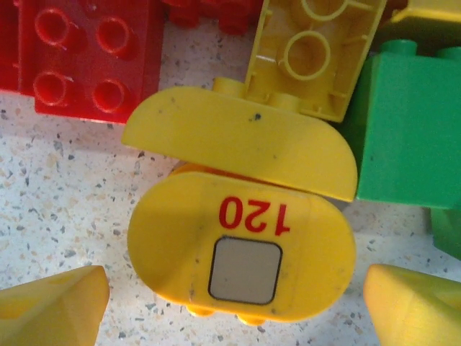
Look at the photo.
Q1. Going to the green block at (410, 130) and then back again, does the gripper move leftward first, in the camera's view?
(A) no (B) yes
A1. A

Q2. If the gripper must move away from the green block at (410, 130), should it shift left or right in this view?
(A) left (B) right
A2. A

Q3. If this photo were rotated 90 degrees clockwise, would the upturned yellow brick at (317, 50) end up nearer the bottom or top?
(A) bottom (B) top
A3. A

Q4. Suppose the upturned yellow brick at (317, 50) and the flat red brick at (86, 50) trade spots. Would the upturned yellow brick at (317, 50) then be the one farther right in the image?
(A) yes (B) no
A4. B

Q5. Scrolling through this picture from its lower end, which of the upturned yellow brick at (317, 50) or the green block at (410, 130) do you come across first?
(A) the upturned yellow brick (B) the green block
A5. B

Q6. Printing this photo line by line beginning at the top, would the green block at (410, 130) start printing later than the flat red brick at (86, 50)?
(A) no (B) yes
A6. B

